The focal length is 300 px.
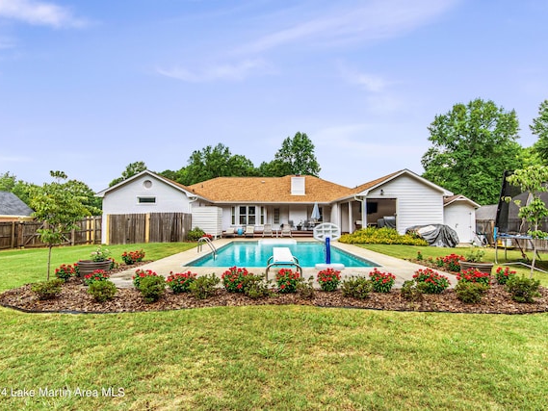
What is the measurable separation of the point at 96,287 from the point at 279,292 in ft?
10.2

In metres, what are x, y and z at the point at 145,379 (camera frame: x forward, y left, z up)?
(2.73, 1.14, -1.56)

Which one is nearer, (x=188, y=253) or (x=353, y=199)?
(x=188, y=253)

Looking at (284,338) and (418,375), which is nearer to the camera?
(418,375)

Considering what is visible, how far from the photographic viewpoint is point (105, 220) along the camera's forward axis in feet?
63.8

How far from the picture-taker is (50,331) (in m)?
3.89

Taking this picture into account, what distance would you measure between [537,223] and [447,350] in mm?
5990

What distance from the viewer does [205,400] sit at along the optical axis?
240 centimetres

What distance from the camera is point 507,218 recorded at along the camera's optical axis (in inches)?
425

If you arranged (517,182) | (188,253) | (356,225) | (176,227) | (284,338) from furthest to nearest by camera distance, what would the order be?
(356,225), (176,227), (188,253), (517,182), (284,338)

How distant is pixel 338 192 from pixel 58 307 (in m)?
23.1

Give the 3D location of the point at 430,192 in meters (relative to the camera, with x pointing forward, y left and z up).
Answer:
(19.35, -10.16, 0.88)

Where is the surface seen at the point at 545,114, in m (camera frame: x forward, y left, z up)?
(28.89, -26.45, 8.91)

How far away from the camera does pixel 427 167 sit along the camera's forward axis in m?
33.8

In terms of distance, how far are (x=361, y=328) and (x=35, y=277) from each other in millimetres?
7792

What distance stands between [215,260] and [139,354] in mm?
8431

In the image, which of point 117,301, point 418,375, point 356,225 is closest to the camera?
point 418,375

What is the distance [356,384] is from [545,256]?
14.0 meters

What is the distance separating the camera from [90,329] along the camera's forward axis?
395cm

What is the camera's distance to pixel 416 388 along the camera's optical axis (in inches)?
101

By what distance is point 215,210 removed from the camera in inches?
820

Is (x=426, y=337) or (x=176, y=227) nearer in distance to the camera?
(x=426, y=337)

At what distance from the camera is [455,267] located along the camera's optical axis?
8093mm
